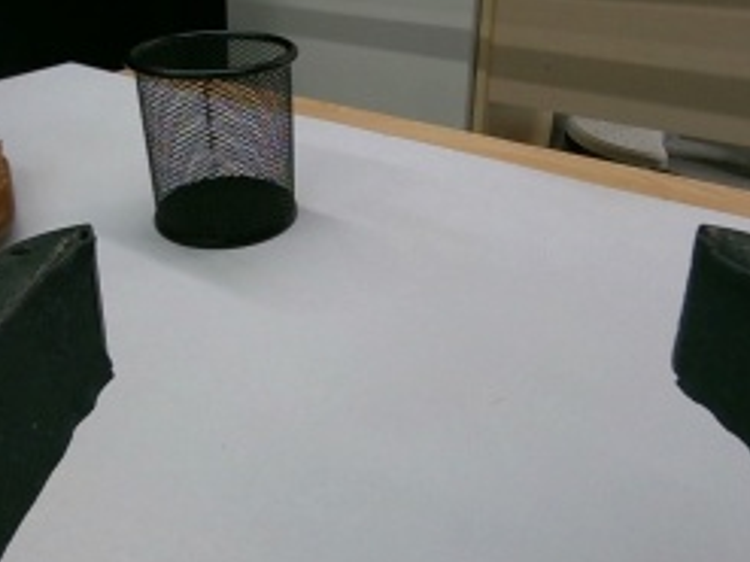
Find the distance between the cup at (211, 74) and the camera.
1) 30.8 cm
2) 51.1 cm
1)
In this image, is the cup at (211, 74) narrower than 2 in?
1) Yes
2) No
2)
